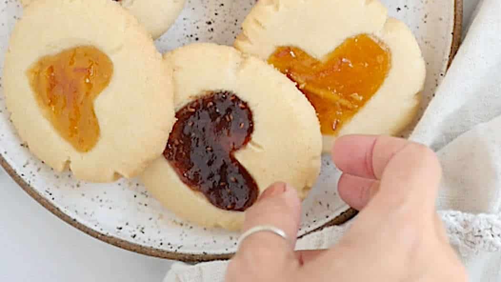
What's the camera depth reading for the silver ring on finger? Report lengths in m. Number only. Answer: 0.467
Depth of pixel (35, 135) from the viewer? Report lengths in m. Number only. Answer: 0.602
So how far is the dark red fig jam located at (214, 149) from the silver ring on finger located at (263, 230)? Report lengths in m. Number only. Answer: 0.137
